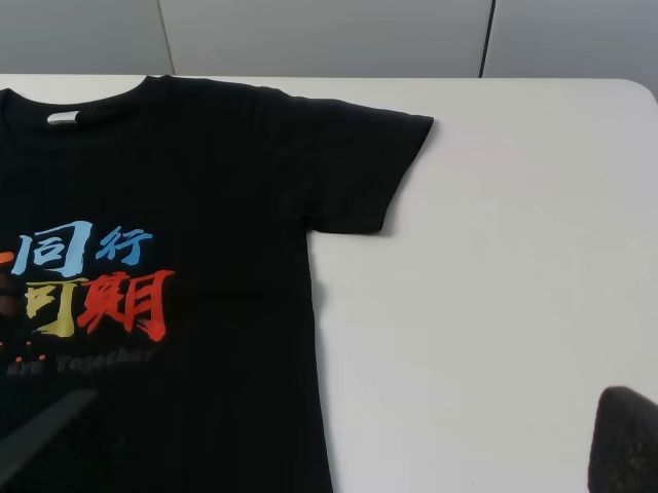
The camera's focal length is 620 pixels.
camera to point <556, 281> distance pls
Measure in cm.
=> 47.0 centimetres
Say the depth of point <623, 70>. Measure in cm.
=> 74.6 centimetres
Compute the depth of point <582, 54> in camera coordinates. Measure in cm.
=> 73.3 centimetres
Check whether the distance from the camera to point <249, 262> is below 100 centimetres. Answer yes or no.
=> yes
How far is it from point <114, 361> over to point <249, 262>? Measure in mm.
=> 122 millimetres
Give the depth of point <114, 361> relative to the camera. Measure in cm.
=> 42.9 centimetres
